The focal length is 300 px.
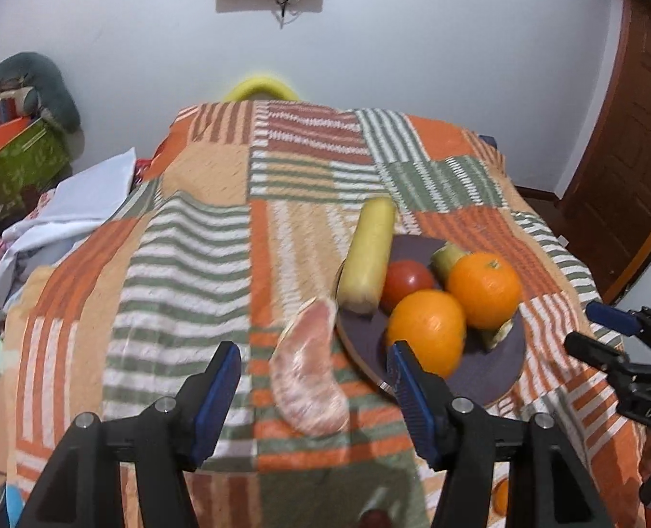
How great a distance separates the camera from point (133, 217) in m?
0.31

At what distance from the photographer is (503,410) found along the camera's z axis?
195 millimetres

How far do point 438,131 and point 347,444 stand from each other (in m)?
0.56

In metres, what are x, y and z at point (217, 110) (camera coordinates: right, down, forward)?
(-0.190, -0.277, 0.454)

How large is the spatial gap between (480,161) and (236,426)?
1.803ft

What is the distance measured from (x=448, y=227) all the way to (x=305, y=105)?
0.35 metres

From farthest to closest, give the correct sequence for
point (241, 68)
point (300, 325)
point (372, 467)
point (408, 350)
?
point (241, 68) → point (300, 325) → point (372, 467) → point (408, 350)

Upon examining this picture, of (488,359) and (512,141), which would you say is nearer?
(488,359)

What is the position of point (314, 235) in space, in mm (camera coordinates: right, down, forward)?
(-12, -32, 335)

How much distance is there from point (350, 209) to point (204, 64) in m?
1.06

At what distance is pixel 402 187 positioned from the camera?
0.43 metres

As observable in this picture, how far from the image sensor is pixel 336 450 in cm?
17.1

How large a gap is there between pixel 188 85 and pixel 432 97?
3.614 ft

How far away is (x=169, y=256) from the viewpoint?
0.790 feet

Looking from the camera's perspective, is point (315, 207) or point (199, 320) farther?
point (315, 207)

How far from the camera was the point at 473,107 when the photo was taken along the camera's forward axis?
123.0cm

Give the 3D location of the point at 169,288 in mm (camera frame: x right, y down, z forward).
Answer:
(-129, 19, 222)

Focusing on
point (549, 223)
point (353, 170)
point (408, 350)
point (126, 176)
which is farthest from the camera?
point (549, 223)

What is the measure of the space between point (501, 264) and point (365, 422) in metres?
0.16

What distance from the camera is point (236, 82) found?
101.8 centimetres

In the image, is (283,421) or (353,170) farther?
(353,170)

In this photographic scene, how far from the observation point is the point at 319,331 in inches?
8.07

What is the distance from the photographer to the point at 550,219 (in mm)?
1585
